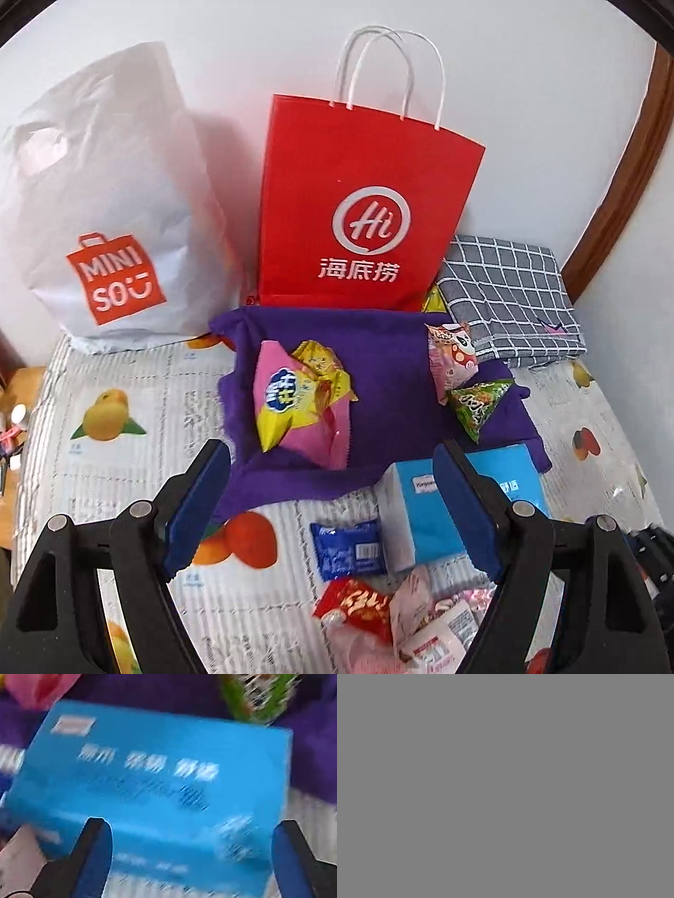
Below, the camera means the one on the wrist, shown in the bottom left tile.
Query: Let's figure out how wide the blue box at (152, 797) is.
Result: 9.7 cm
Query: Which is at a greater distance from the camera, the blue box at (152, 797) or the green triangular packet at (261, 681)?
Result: the green triangular packet
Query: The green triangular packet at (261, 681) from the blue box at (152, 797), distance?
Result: 13.0 cm
